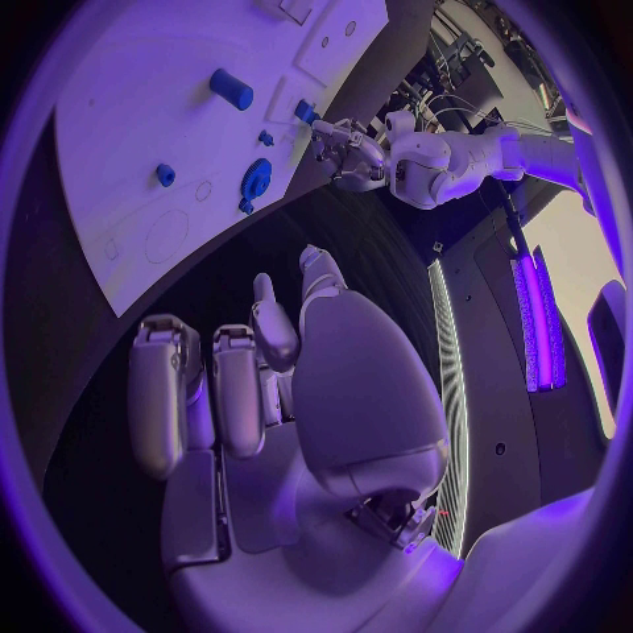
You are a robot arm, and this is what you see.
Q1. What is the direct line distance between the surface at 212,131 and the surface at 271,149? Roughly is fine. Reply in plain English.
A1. Estimated: 130 millimeters.

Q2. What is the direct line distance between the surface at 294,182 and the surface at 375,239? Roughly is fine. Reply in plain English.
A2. Estimated: 1171 millimeters.

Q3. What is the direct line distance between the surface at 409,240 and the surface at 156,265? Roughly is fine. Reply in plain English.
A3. Estimated: 2968 millimeters.

